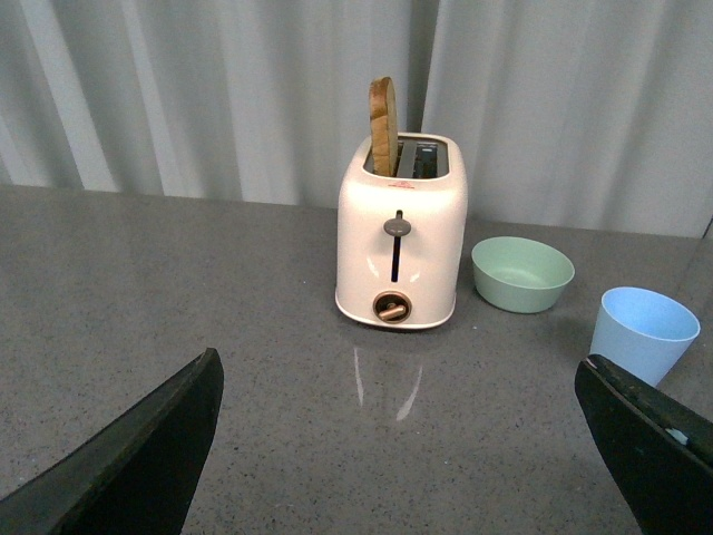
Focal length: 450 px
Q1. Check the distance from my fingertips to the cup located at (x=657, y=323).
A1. 421 millimetres.

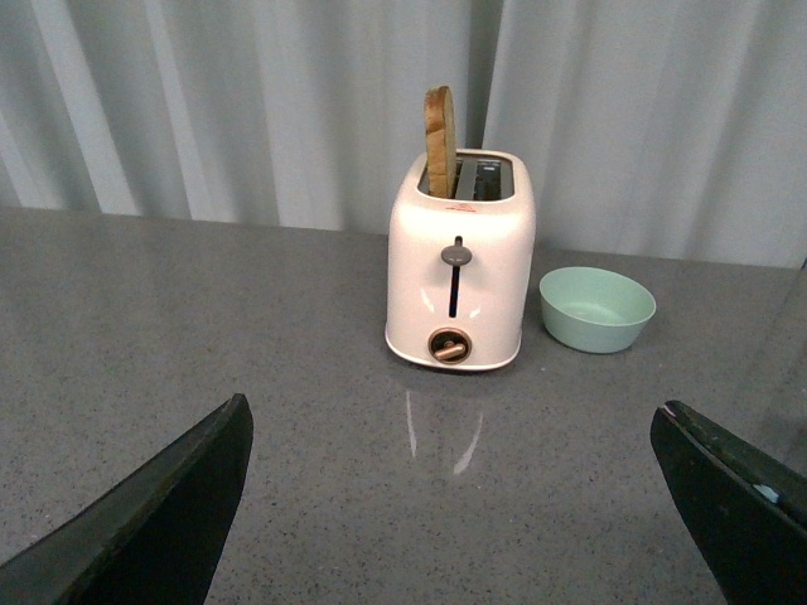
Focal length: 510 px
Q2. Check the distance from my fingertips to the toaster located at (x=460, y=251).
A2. 296 millimetres.

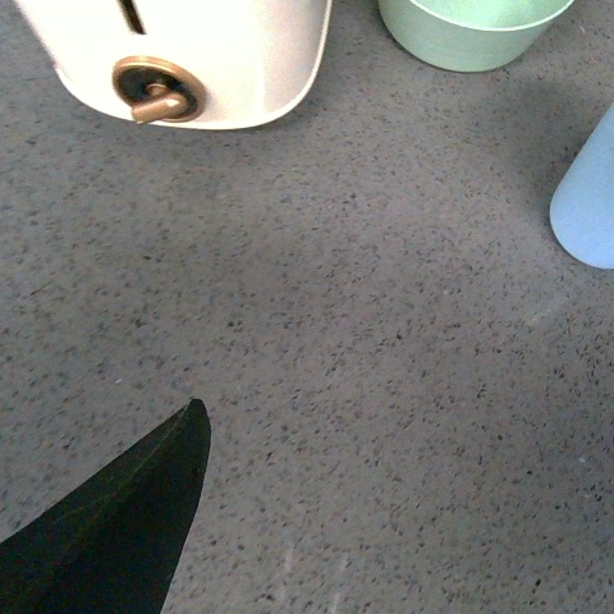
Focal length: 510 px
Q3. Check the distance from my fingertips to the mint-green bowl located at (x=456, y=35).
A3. 231 millimetres.

